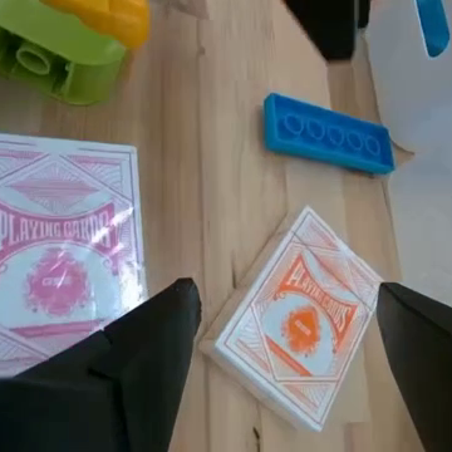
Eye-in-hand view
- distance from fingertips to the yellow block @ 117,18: 15 cm
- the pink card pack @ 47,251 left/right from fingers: left: 9 cm
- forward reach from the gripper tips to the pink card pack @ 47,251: 4 cm
